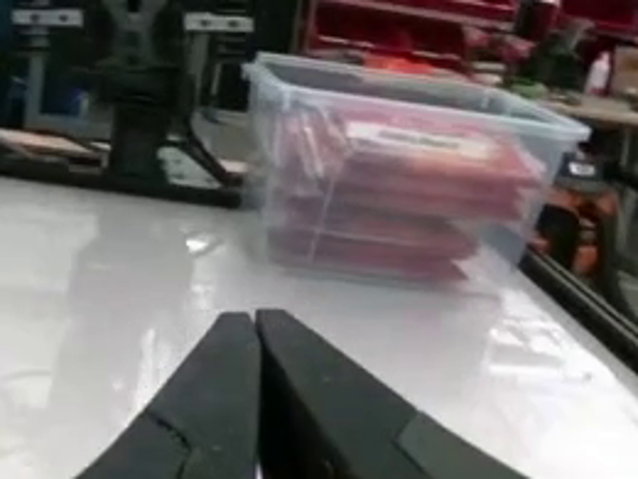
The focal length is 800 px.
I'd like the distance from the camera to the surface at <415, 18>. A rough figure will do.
That's 386 centimetres.
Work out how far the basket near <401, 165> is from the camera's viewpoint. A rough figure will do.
I'd estimate 60 centimetres.
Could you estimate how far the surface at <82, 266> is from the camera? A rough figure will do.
I'd estimate 55 centimetres.
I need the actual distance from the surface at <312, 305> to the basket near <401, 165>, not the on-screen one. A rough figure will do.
The distance is about 12 centimetres.
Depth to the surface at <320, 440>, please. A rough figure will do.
The surface at <320, 440> sits about 7 centimetres away.
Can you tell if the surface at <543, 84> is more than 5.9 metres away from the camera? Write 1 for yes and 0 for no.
0
